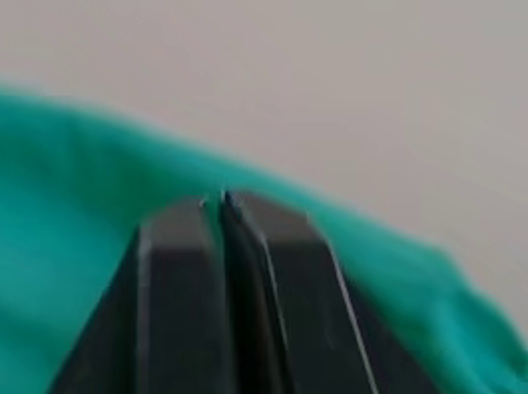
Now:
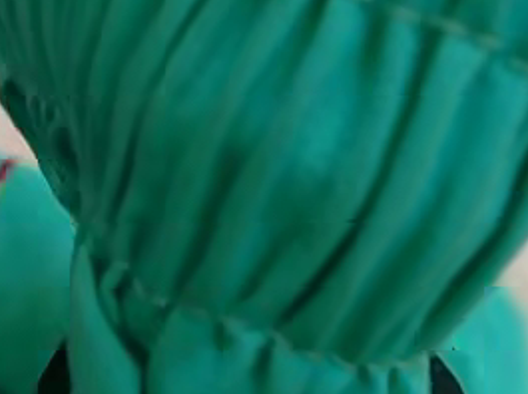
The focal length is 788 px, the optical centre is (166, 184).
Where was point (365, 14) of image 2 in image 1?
moved
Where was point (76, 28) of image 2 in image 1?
moved
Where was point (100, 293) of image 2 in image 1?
moved
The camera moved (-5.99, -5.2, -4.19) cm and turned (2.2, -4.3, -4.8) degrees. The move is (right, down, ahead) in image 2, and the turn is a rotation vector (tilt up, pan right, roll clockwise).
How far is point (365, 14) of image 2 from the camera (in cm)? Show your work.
In image 1: it moved, so can't triangulate
Depth by eye ≈ 5.4 cm
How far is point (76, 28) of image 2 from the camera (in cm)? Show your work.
In image 1: it moved, so can't triangulate
Depth by eye ≈ 6.1 cm
